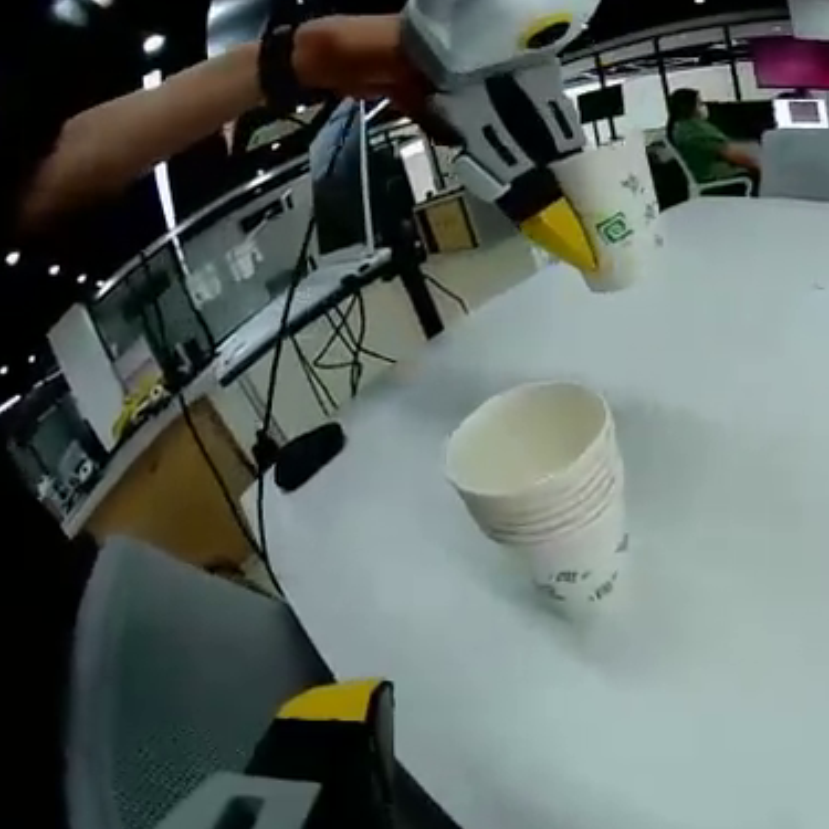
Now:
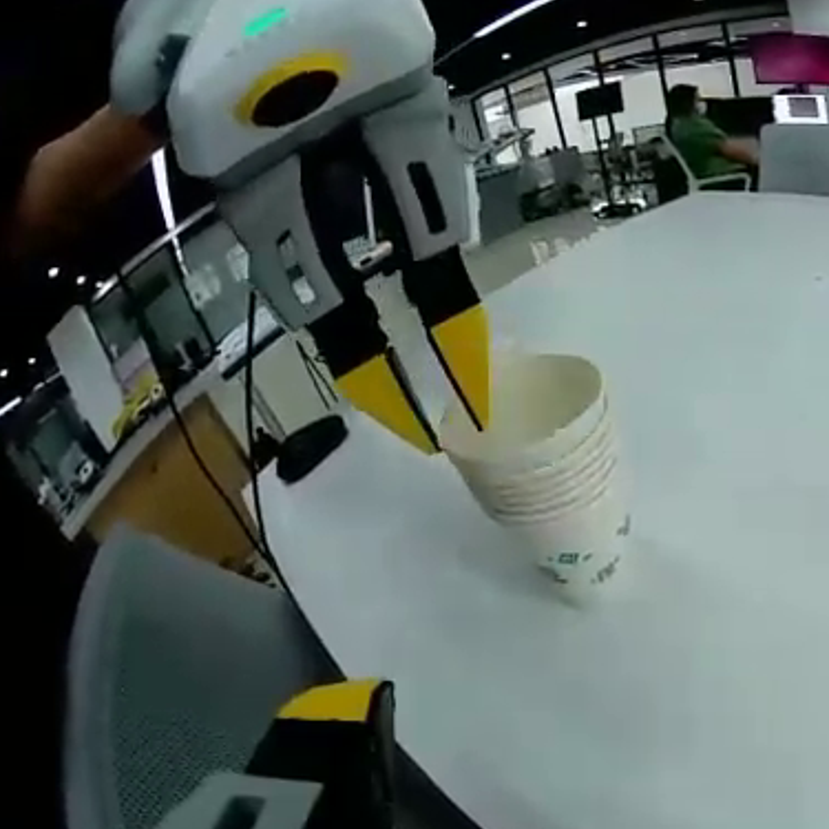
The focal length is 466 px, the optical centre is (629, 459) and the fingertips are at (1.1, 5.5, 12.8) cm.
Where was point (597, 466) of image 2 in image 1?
[595, 485]
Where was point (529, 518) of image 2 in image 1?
[527, 538]
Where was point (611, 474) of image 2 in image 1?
[610, 492]
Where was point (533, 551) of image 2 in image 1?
[532, 570]
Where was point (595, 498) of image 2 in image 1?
[594, 517]
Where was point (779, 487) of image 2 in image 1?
[779, 501]
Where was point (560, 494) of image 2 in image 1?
[559, 513]
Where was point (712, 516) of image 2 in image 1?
[711, 531]
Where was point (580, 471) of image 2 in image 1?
[579, 491]
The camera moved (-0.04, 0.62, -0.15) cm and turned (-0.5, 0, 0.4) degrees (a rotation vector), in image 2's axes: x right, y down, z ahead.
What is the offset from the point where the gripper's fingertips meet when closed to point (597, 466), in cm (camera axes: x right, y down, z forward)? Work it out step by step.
Match in image 1: (595, 485)
Lens distortion: small
With the camera's turn undone = (595, 485) rotated by (0.5, 0, -0.4) degrees = (595, 481)
Disparity in y = 481 − 466 = 15 px
Pixels from centre = 481 − 459 = 22 px
Depth = (focal length × move down − pixels from centre × move ahead) / disparity = (466 × 0.62 − 22 × (-0.15)) / 15 = (288.92 − (-3.3)) / 15 = 292.22 / 15 = 19.5 cm
Right of the camera = (x − centre x) × depth / focal length = (597 − 629) × 19.5 / 466 = -1.3 cm
Down from the camera = (y − centre y) × depth / focal length = (466 − 459) × 19.5 / 466 = 0.3 cm
Offset = (right, down, depth) − fingertips = (-1.3, 0.3, 19.5) − (1.1, 5.5, 12.8) = (-2.4, -5.2, 6.7) cm
Is that point where the fingertips would close? no
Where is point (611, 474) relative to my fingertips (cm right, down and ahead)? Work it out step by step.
Match in image 1: (610, 492)
Lens distortion: small
With the camera's turn undone = (610, 492) rotated by (0.5, 0, -0.4) degrees = (610, 488)
Disparity in y = 488 − 474 = 14 px
Pixels from centre = 488 − 459 = 29 px
Depth = (focal length × move down − pixels from centre × move ahead) / disparity = (466 × 0.62 − 29 × (-0.15)) / 14 = (288.92 − (-4.35)) / 14 = 293.27 / 14 = 20.9 cm
Right of the camera = (x − centre x) × depth / focal length = (611 − 629) × 20.9 / 466 = -0.8 cm
Down from the camera = (y − centre y) × depth / focal length = (474 − 459) × 20.9 / 466 = 0.7 cm
Offset = (right, down, depth) − fingertips = (-0.8, 0.7, 20.9) − (1.1, 5.5, 12.8) = (-1.9, -4.8, 8.1) cm
Is that point where the fingertips would close? no
